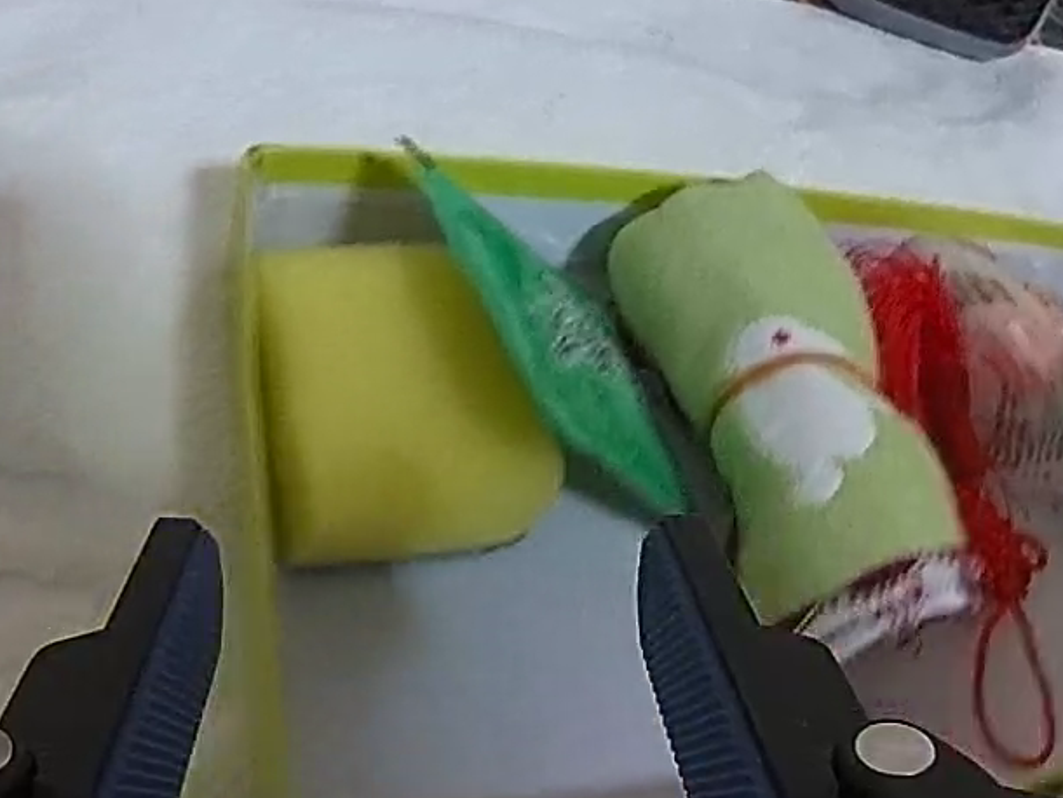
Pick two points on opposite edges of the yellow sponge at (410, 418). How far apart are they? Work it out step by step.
True span: about 5.9 cm
Edge pixels: (389, 246), (427, 552)
Span in pixels = sqrt((427 - 389)^2 + (552 - 246)^2) = 308 px
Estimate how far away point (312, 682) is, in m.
0.177
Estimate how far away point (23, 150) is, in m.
0.242
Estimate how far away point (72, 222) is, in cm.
23.3
